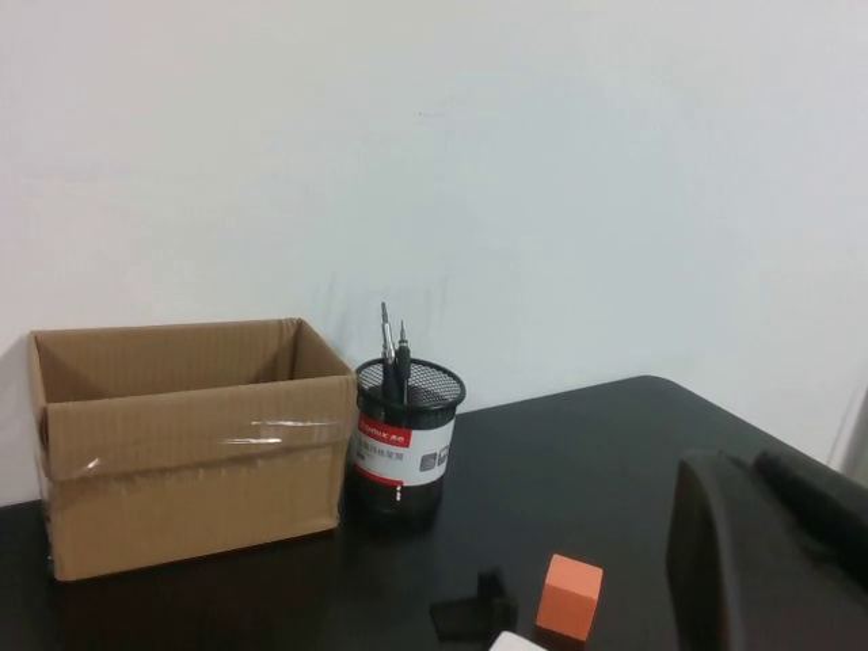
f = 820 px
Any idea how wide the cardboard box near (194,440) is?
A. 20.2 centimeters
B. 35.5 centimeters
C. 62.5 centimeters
A. 20.2 centimeters
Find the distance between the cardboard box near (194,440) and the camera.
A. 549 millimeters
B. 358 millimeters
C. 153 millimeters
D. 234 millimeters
A. 549 millimeters
